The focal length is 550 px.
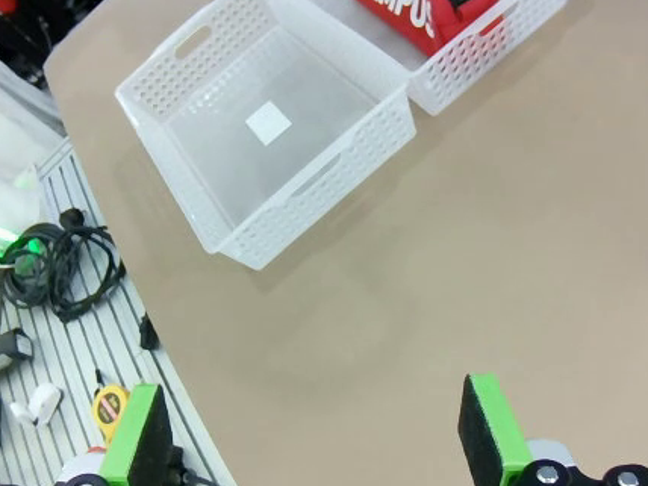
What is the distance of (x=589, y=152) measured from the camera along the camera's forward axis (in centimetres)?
41.5

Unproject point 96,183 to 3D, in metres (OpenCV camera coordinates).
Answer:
(-0.288, -0.075, 0.656)

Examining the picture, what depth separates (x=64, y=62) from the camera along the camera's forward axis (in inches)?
33.06

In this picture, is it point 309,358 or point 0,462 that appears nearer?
point 309,358

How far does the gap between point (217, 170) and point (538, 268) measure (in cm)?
34.0

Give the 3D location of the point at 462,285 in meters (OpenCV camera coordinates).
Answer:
(0.107, 0.033, 0.417)

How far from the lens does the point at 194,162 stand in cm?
59.0

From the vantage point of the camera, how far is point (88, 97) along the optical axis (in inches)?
29.55

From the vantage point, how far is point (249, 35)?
2.056ft

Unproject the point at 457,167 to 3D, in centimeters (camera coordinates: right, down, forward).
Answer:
(11.5, -6.4, 46.0)

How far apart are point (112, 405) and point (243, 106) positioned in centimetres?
39.1

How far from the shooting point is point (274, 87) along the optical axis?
0.589m

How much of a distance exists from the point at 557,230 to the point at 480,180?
7.9 centimetres

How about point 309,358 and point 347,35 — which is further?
point 347,35

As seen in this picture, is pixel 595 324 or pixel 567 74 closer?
pixel 595 324

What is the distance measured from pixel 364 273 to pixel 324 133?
155 mm

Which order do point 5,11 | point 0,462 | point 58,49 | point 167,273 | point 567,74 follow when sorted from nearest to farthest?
point 567,74 < point 167,273 < point 0,462 < point 58,49 < point 5,11

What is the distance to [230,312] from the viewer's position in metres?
0.494

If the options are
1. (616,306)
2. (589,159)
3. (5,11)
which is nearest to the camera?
(616,306)

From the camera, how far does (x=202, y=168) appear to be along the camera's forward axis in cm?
58.2

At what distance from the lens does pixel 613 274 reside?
370 mm

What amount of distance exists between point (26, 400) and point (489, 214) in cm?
72.1

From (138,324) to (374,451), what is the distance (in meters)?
0.433
